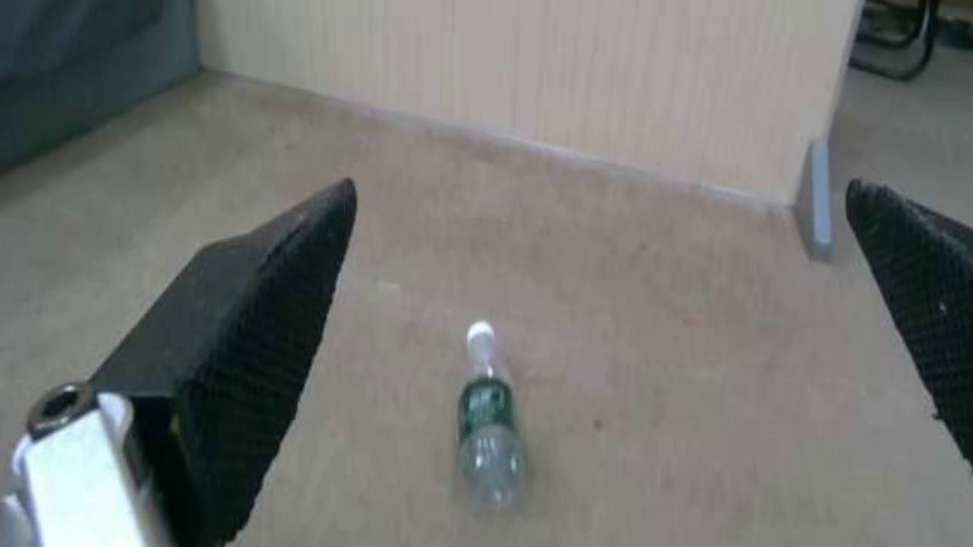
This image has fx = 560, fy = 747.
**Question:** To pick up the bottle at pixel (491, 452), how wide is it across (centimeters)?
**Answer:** 5.1 centimeters.

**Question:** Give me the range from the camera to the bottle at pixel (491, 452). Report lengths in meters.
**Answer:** 0.493 meters.

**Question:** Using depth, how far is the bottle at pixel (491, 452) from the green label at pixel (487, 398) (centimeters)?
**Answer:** 4.2 centimeters.

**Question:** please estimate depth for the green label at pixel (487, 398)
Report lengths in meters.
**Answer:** 0.523 meters.

